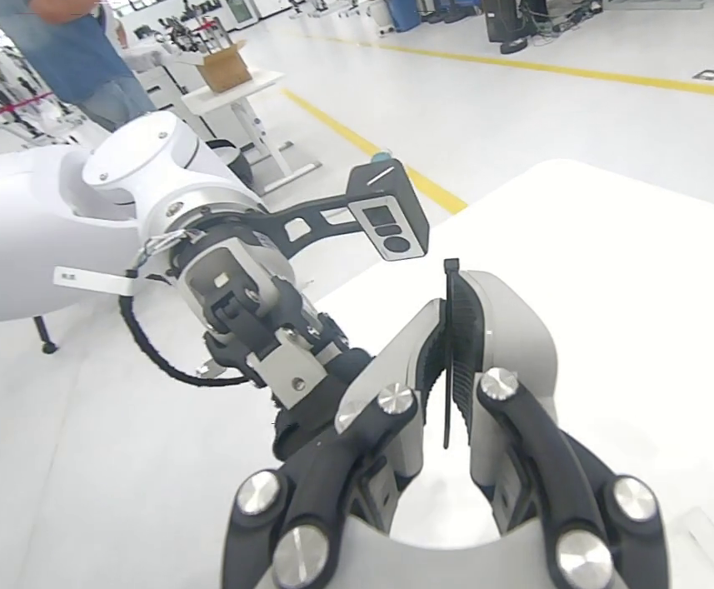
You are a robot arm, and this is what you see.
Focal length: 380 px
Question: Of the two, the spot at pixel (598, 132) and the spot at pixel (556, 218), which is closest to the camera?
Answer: The spot at pixel (556, 218)

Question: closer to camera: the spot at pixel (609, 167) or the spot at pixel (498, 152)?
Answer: The spot at pixel (609, 167)

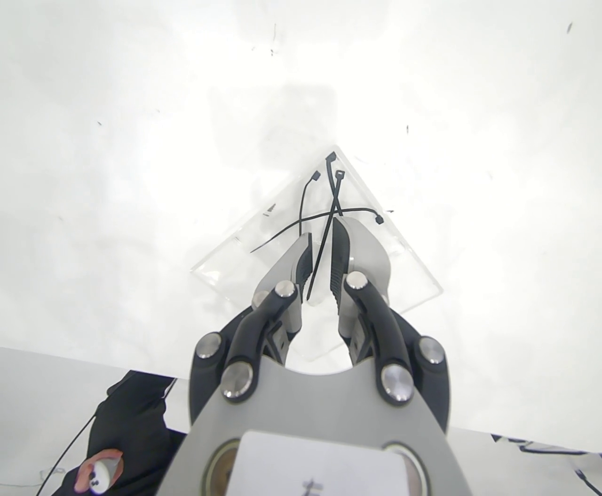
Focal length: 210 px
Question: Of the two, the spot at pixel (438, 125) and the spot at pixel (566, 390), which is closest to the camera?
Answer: The spot at pixel (438, 125)

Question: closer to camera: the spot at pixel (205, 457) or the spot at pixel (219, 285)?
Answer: The spot at pixel (205, 457)

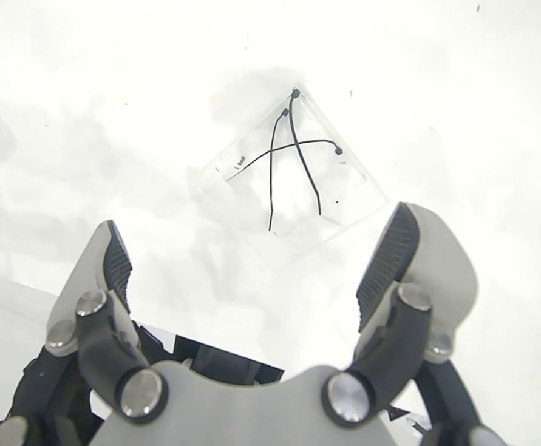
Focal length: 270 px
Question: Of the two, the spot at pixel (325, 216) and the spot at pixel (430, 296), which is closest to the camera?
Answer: The spot at pixel (430, 296)

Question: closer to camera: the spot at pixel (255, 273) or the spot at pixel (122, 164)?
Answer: The spot at pixel (122, 164)

